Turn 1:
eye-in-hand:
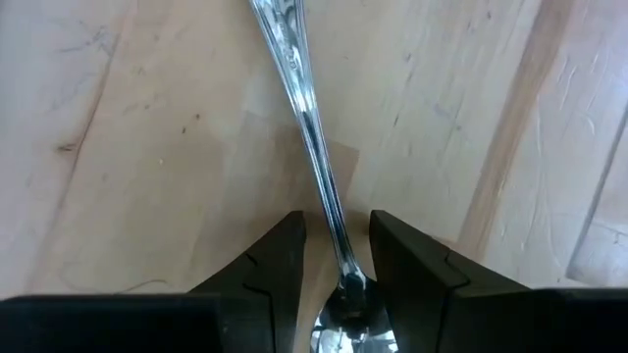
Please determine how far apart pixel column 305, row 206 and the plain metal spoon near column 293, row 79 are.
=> 4.2 centimetres
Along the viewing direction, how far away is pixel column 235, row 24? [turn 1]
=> 10.5 centimetres
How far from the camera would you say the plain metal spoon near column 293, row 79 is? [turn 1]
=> 10.4 centimetres
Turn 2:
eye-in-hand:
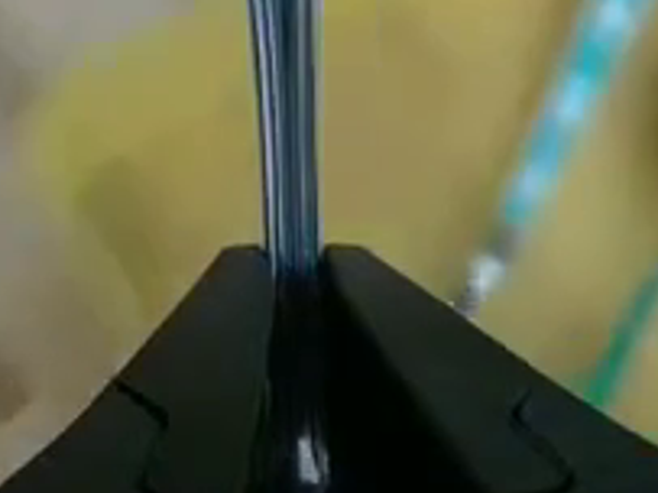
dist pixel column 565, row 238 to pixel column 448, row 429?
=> 23.7 centimetres
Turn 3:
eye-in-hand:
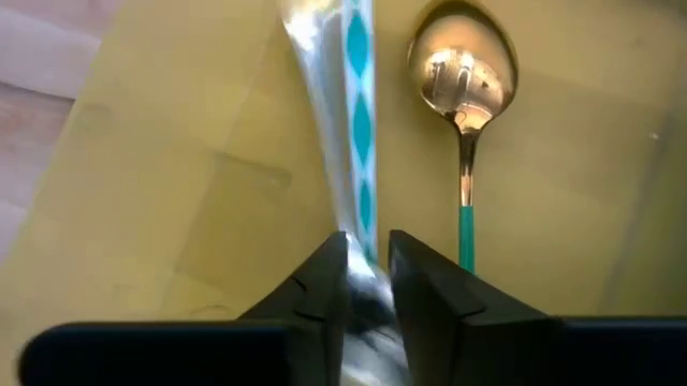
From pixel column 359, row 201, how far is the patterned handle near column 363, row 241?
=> 1.7 centimetres
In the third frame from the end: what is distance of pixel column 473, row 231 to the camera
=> 11.3 centimetres
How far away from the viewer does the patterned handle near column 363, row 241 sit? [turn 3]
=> 13.7 centimetres
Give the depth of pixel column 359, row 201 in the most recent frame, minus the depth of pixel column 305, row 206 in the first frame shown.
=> 3.5 centimetres
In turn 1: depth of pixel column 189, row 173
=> 10.6 centimetres
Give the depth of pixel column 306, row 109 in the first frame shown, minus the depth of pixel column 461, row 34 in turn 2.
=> -20.0 centimetres
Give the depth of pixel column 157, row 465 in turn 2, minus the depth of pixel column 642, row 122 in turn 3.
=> -7.4 centimetres
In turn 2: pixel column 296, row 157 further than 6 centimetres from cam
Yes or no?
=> yes
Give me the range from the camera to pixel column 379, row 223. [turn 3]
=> 14.6 centimetres
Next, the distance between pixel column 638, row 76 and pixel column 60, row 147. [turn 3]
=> 25.7 centimetres
